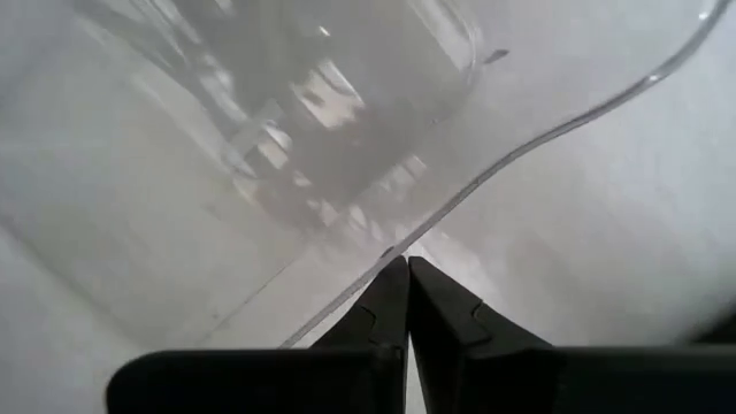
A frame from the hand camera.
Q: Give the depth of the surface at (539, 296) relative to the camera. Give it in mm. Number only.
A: 197
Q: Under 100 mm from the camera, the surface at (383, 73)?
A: no
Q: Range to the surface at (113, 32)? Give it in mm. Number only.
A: 166
